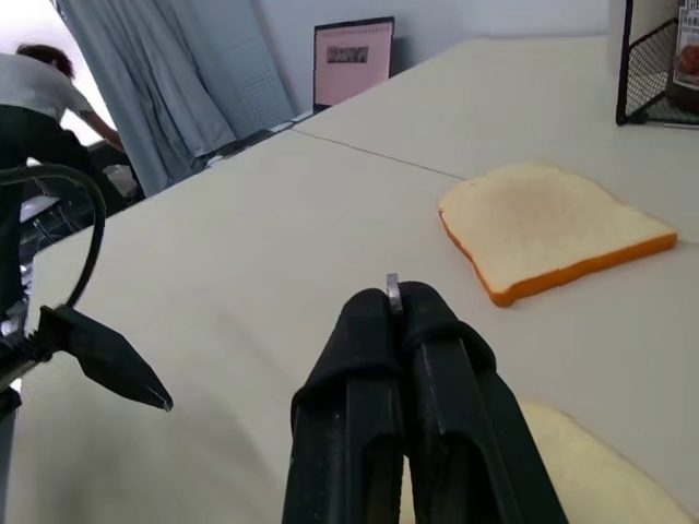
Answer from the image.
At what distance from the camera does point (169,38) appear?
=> Approx. 1158 mm
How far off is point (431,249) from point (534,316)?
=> Approx. 93 mm
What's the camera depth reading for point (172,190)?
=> Approx. 604 mm
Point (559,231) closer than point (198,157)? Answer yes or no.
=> Yes
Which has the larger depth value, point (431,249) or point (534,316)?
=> Point (431,249)
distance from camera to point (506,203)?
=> Approx. 307 mm
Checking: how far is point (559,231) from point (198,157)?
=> Approx. 1162 mm
